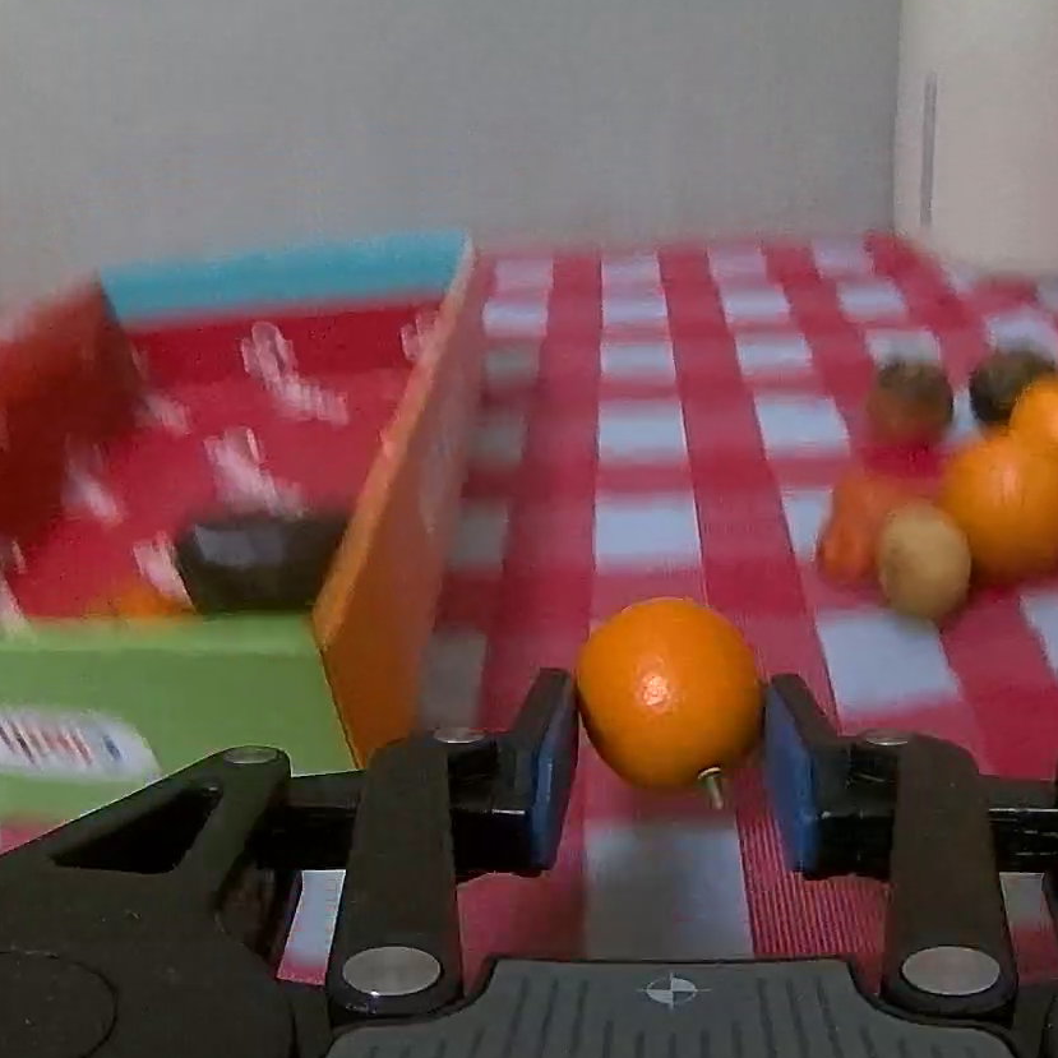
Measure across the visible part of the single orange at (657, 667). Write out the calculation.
Physical size ≈ 2.9 cm
Edge pixels: (630, 607), (707, 773)
Apparent size = √((707 - 630)² + (773 - 607)²) = 183 px
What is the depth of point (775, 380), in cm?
36.4
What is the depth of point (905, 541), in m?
0.228
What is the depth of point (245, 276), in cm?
34.7
